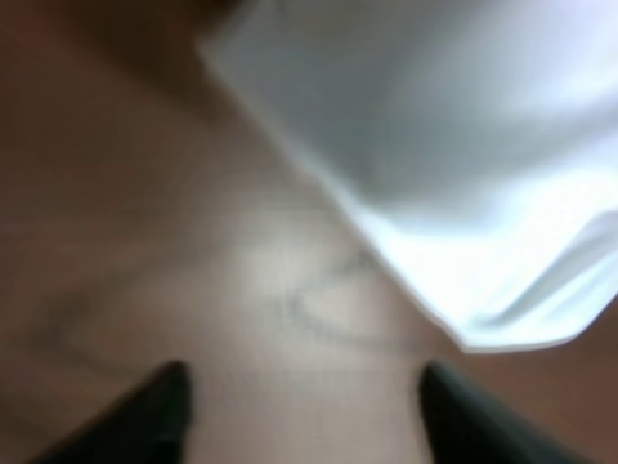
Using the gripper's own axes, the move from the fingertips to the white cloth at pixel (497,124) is 3.2 inches to the right, 1.4 inches up and 4.2 inches forward.
